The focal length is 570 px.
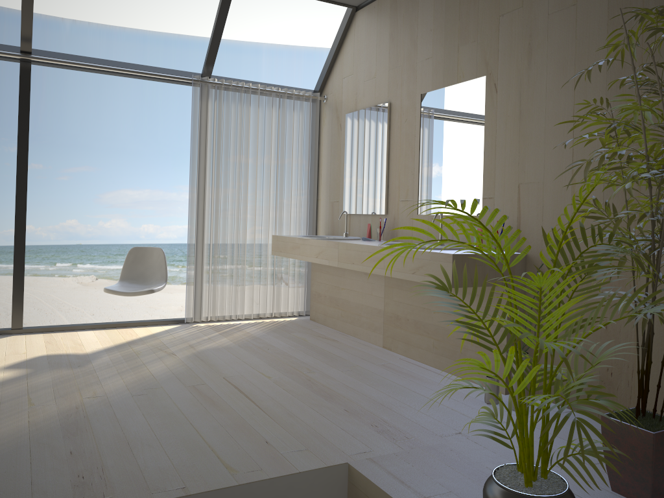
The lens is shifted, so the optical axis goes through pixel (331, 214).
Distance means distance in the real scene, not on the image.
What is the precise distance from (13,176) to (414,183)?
12122 mm

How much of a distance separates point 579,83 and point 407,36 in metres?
1.64

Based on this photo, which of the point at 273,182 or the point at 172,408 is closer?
the point at 172,408

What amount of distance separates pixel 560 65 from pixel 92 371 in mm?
3136

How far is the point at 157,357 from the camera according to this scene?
12.2 feet

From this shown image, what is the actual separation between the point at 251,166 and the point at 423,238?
1811mm

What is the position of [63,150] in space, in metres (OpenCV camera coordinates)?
(-6.43, -1.55, 13.77)

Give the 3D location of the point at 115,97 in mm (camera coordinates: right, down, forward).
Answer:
(-5374, -2898, 14222)

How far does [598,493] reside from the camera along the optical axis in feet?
6.64

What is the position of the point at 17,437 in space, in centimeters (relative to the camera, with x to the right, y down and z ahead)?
(-130, 92, 237)

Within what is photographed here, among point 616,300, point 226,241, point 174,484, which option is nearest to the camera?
point 174,484

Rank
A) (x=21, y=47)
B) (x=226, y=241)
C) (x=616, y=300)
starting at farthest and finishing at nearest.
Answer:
1. (x=226, y=241)
2. (x=21, y=47)
3. (x=616, y=300)

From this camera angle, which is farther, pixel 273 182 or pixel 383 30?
pixel 273 182

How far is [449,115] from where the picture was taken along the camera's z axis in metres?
3.83

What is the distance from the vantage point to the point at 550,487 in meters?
1.61

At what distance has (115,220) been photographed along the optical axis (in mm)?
14241

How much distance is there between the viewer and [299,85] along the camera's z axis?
50.6 ft

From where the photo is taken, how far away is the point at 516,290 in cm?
317

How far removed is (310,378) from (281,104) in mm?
2741

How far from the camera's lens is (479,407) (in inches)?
115

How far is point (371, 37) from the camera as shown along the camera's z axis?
472 centimetres

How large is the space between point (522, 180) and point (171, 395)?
2233 millimetres

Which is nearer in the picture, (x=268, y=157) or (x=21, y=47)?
(x=21, y=47)
